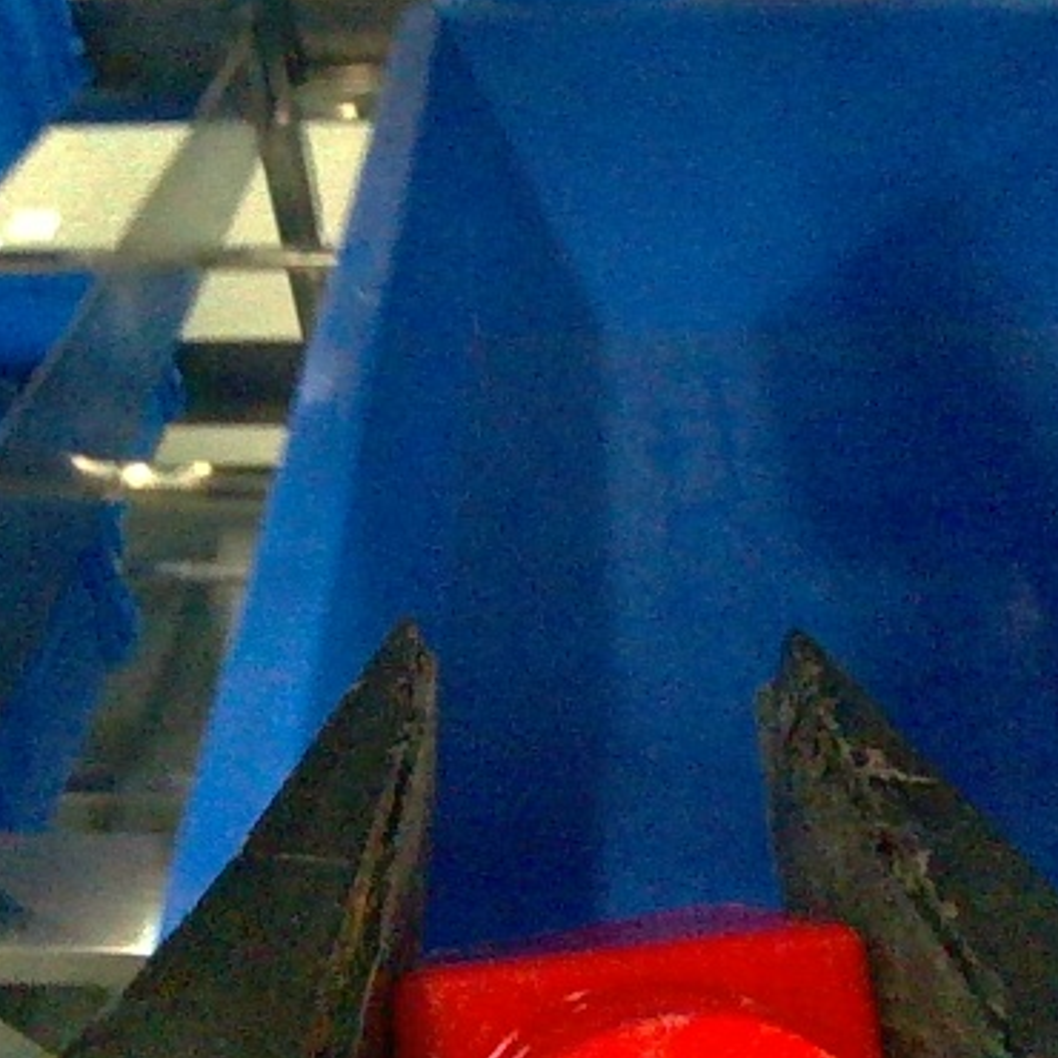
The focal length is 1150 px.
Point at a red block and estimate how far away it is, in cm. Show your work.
Position in the image: (639, 990)
Edge pixels: (398, 985), (873, 985)
Size in pixels = 873 - 398 = 475 px
True size ≈ 3.2 cm
Distance = focal length · true size / size in pixels = 1150 · 3.2 / 475 = 7.7 cm
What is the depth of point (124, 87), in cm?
96.4
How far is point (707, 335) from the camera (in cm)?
58.7
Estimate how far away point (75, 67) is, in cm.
93.7
